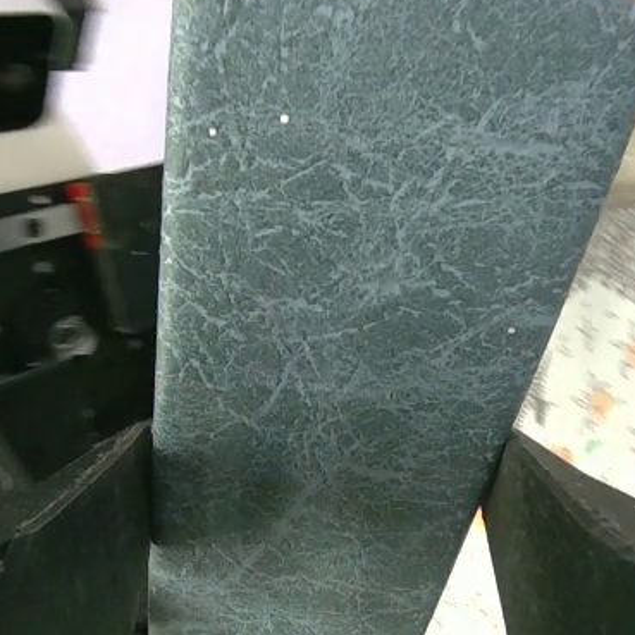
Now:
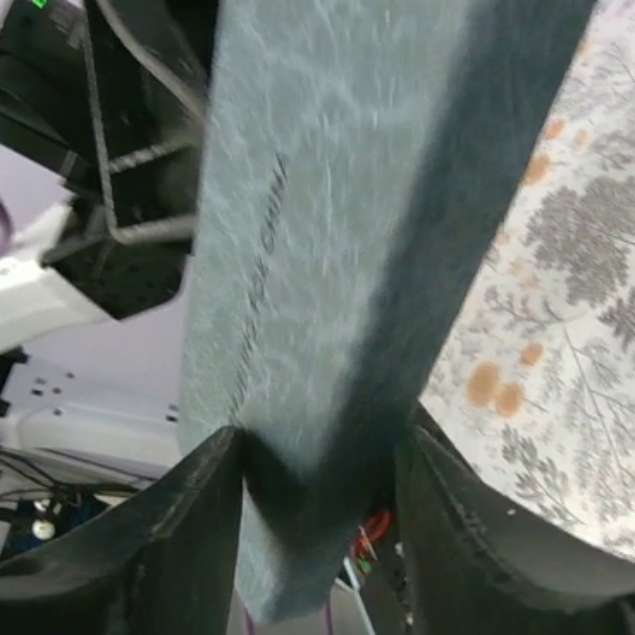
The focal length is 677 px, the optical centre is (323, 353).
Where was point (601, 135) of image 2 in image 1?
hidden
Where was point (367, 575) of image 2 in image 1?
out of view
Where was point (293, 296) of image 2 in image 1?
moved
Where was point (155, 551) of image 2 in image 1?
on the gripper
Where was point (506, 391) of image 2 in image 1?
hidden
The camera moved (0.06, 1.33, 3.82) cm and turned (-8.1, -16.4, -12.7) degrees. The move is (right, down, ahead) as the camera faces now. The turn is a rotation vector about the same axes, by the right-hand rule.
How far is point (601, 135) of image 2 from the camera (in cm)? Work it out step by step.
In image 1: hidden, so can't triangulate
Depth by eye ≈ 54.1 cm
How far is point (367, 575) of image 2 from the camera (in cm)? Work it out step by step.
In image 1: out of view, so can't triangulate
Depth by eye ≈ 60.5 cm
